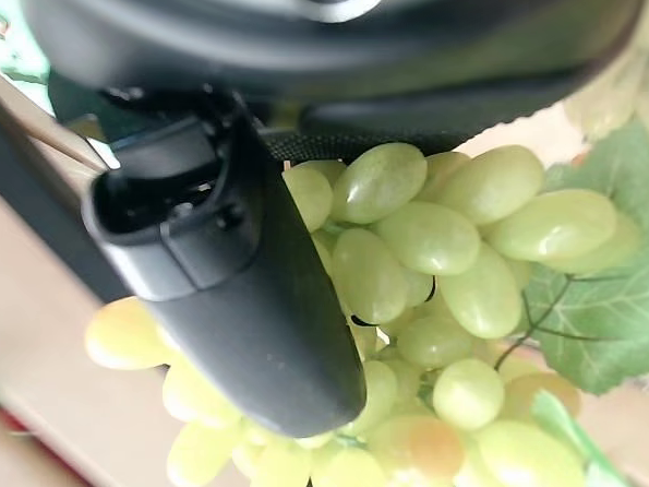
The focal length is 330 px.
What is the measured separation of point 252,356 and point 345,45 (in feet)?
0.180

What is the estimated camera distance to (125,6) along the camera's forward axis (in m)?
0.041

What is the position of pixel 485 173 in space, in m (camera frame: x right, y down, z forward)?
(0.046, -0.020, 0.095)

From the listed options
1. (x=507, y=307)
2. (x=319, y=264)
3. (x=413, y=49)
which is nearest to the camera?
(x=413, y=49)

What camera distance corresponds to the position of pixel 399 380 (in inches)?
4.11

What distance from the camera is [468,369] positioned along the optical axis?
0.102 metres

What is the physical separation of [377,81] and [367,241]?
45 mm

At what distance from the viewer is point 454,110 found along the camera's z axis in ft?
0.209

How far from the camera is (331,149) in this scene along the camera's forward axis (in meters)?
0.088

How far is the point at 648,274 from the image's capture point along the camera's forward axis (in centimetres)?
11.5

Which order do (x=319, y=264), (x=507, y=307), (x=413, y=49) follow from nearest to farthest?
1. (x=413, y=49)
2. (x=319, y=264)
3. (x=507, y=307)

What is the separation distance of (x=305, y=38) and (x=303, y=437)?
8.4 cm

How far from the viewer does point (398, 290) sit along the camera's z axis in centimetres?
9.2

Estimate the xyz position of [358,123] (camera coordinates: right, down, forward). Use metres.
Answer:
(0.007, -0.024, 0.066)

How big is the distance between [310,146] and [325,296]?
1.52 inches

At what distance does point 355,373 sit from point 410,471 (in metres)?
0.040

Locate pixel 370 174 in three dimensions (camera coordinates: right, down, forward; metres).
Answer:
(0.012, -0.018, 0.087)

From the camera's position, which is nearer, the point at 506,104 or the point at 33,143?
the point at 506,104

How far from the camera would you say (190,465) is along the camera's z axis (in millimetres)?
106

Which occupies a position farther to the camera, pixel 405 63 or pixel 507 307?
pixel 507 307

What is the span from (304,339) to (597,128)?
0.528ft

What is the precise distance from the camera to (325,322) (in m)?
0.072
